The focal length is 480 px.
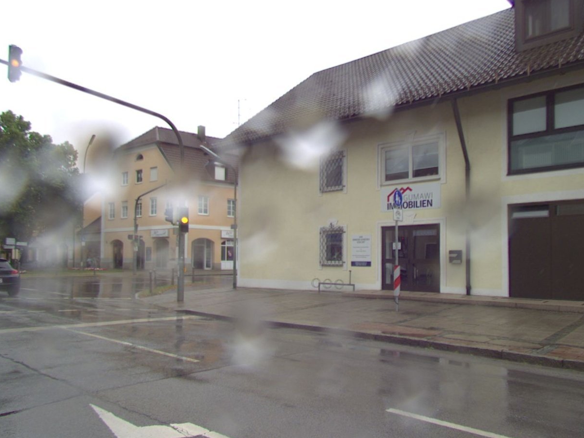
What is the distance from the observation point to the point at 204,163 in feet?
149

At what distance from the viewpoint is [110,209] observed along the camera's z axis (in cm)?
4878

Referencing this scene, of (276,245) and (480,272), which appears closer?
(480,272)

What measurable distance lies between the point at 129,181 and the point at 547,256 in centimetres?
4064

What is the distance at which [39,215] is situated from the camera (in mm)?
40779

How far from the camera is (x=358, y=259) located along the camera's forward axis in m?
17.0

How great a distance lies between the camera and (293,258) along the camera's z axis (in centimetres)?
1910

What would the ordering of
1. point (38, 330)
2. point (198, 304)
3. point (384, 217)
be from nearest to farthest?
1. point (38, 330)
2. point (198, 304)
3. point (384, 217)

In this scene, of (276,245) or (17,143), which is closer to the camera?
(276,245)

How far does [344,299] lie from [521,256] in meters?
5.43

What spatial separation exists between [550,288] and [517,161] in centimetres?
352

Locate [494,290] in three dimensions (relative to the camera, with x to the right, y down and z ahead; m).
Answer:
(5.79, 1.99, 13.72)

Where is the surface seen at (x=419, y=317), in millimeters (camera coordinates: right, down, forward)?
(3042, 2283, 11349)

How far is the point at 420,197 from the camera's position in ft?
50.8

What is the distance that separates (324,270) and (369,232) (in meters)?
2.42

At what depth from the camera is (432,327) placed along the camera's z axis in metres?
9.83

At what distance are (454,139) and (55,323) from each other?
11992 millimetres

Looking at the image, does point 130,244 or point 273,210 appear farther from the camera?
point 130,244

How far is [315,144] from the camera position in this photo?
18.7 m

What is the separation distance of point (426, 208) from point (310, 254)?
5063mm

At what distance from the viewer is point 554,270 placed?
501 inches

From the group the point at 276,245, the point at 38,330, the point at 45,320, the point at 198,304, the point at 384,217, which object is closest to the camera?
the point at 38,330

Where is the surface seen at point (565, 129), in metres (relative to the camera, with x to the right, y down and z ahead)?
(7.19, -2.27, 12.79)
